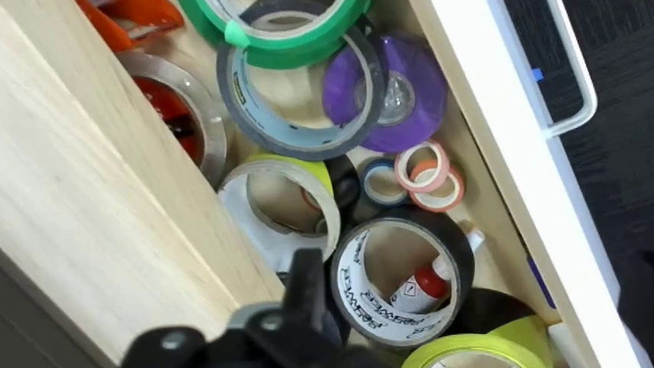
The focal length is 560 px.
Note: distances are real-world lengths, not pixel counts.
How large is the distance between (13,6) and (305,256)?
153 mm

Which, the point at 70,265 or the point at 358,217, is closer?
the point at 70,265

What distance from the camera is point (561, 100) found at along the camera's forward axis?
1.041 metres

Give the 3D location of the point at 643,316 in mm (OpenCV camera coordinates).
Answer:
(84, 35, 140)

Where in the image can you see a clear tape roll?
[208, 108]

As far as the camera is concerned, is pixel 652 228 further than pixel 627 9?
Yes

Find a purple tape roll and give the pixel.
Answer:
[427,74]

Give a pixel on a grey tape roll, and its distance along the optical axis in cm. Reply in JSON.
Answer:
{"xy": [305, 140], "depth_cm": 34.2}

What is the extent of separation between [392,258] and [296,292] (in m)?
0.285

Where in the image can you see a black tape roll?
(464, 264)

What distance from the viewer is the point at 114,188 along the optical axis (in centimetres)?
23.9

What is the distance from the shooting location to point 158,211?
0.239m

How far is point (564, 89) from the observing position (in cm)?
102.9

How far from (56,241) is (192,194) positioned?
0.066 metres

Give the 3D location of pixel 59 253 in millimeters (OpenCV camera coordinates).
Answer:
(-123, 32, 266)

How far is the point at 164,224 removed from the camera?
0.242 m

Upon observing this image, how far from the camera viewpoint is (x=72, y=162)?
237 mm

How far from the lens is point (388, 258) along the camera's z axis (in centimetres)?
40.7

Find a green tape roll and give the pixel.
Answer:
(294, 52)

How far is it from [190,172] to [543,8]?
89.4cm

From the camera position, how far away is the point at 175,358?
0.101 meters

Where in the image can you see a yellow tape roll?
(532, 340)
